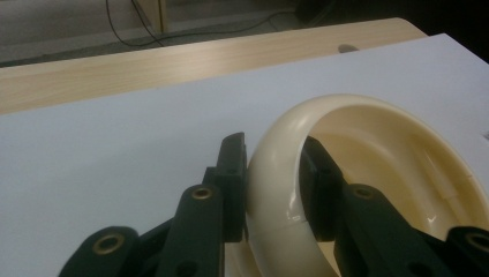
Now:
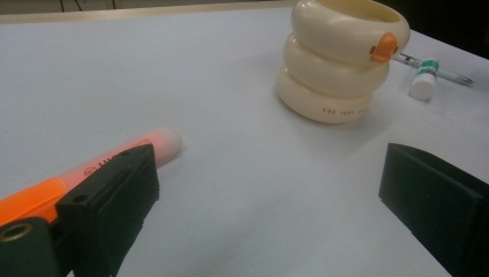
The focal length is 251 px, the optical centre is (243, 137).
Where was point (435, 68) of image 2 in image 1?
out of view
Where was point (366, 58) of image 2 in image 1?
out of view
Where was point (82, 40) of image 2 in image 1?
[170, 126]
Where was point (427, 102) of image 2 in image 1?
out of view
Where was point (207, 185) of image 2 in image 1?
out of view
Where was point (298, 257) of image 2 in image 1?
out of view
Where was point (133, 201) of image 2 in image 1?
on the gripper
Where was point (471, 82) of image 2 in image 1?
out of view
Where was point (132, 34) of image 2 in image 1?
[220, 111]
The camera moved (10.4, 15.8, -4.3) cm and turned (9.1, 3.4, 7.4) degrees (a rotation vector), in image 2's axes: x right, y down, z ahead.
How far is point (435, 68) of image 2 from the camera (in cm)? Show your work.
In image 1: out of view, so can't triangulate
Estimated depth ≈ 33.1 cm
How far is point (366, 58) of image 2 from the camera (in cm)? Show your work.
In image 1: out of view, so can't triangulate
Estimated depth ≈ 19.2 cm
